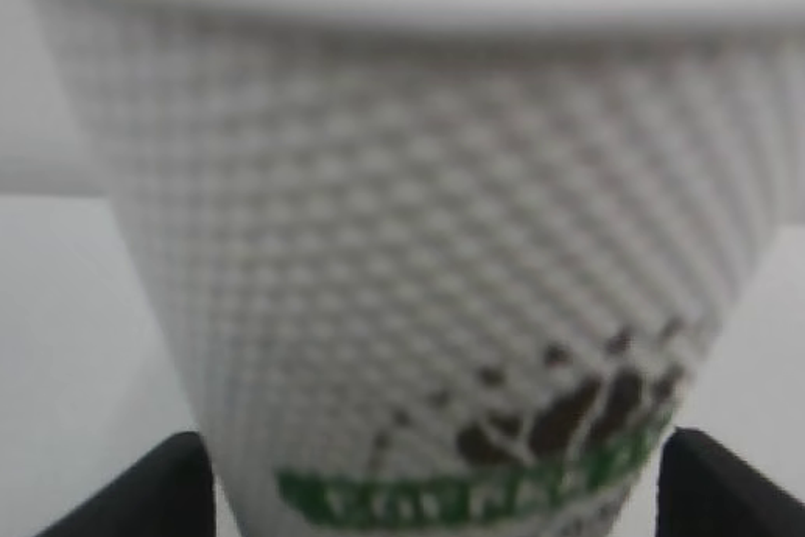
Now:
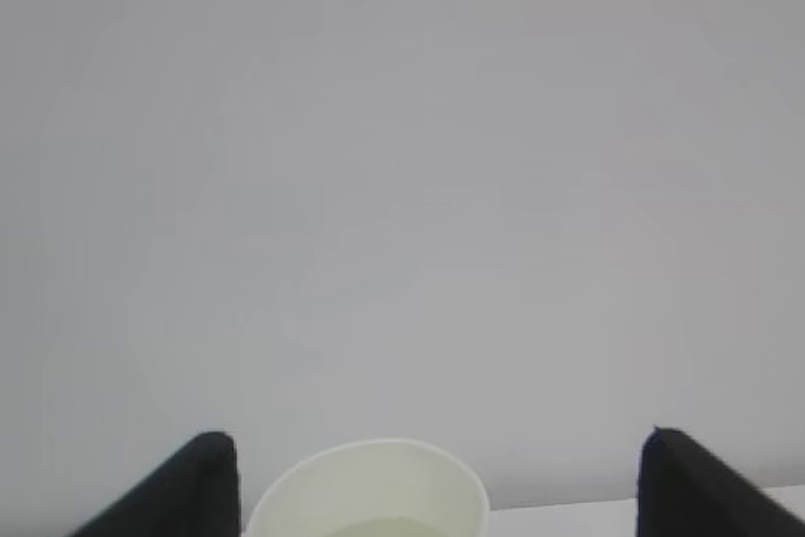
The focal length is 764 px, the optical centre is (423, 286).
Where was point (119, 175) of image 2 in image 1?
out of view
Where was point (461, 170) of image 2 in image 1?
out of view
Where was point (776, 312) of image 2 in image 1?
out of view
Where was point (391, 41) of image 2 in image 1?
out of view
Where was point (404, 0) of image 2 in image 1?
out of view
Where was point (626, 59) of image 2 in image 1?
out of view
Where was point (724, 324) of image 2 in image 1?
out of view
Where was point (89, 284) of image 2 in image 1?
out of view
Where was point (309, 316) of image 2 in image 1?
out of view
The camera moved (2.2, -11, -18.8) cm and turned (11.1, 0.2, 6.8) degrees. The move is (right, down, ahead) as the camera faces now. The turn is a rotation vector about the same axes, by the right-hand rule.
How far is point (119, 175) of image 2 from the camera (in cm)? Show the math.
In image 1: out of view, so can't triangulate
Depth by eye ≈ 35.9 cm
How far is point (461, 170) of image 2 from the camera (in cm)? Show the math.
In image 1: out of view, so can't triangulate
Depth by eye ≈ 37.2 cm
